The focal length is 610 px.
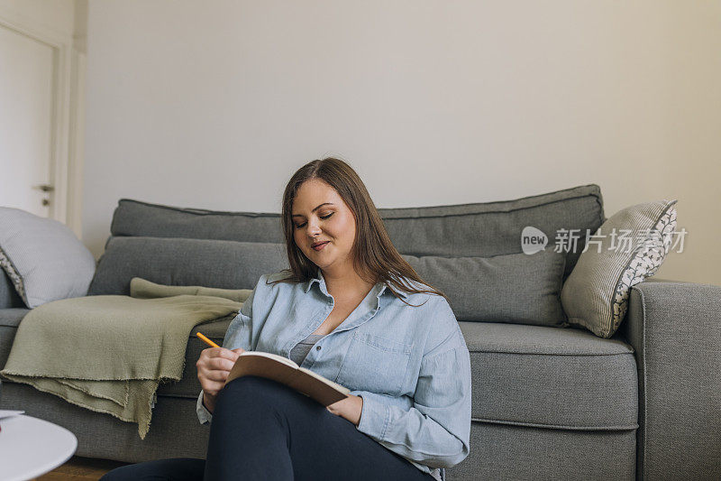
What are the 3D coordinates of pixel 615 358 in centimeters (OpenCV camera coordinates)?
(63, 29, 151)

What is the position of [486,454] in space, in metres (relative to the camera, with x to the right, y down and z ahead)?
(0.32, 0.55, 1.55)

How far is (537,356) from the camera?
154cm

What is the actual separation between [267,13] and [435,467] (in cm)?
241

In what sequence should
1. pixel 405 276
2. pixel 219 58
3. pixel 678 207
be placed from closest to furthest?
1. pixel 405 276
2. pixel 678 207
3. pixel 219 58

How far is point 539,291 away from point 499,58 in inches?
44.3

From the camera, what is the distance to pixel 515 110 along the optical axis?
8.42 ft

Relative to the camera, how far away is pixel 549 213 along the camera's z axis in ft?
7.06

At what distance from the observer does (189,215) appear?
262 cm

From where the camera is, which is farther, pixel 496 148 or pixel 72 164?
pixel 72 164

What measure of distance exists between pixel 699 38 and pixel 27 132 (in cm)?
404

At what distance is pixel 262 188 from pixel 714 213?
6.35 ft

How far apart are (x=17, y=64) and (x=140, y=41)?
1.53 m

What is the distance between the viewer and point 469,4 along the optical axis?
263 cm

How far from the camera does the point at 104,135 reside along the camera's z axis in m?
3.13

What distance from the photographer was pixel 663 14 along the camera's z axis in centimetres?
245

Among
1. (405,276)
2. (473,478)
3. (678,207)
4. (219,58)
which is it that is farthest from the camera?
(219,58)

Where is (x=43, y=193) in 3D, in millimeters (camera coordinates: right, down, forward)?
(-2267, -335, 4355)

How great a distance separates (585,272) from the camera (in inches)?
70.4

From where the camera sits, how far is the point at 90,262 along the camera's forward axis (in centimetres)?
246

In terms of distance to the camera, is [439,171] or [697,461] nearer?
[697,461]

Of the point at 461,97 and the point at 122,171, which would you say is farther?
the point at 122,171

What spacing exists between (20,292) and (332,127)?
1433mm
